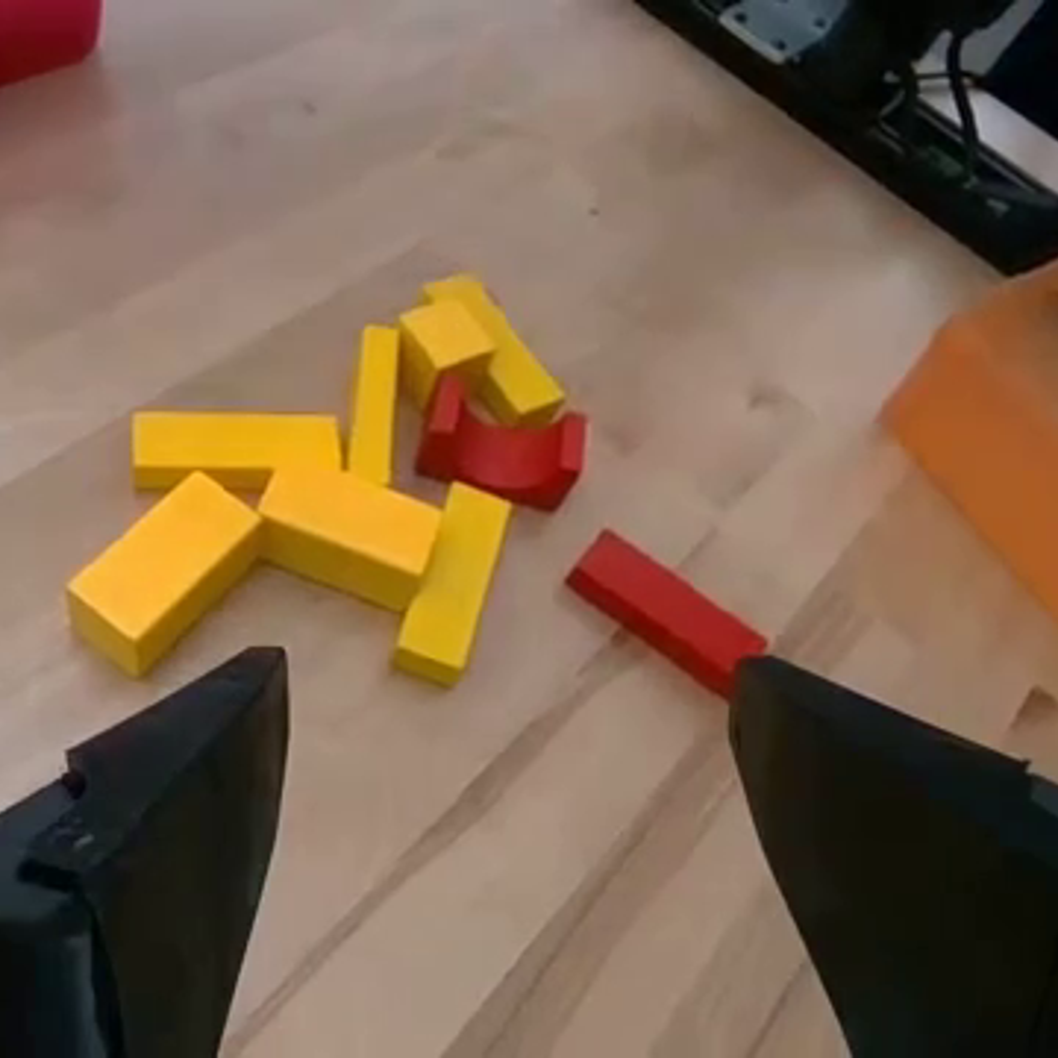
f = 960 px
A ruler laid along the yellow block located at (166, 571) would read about 6.6 cm.
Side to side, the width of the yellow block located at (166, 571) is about 3.5 cm.
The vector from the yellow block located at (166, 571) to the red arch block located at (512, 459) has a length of 14.7 cm.
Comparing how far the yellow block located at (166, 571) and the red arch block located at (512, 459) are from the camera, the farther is the red arch block.
